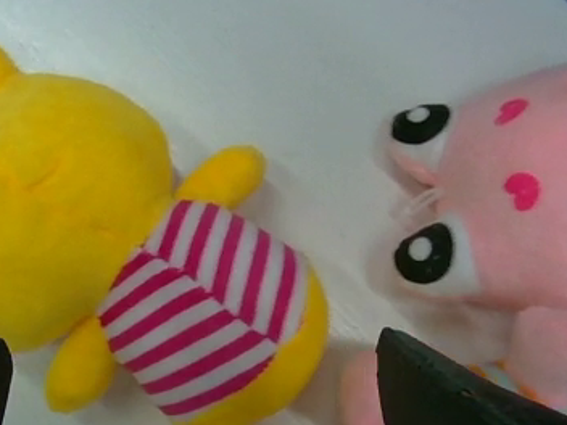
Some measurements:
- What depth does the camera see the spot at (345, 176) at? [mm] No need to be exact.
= 324
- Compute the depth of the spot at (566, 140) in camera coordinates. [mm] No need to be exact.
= 254
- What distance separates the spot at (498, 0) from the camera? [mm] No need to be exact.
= 348
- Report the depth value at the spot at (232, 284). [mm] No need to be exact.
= 234
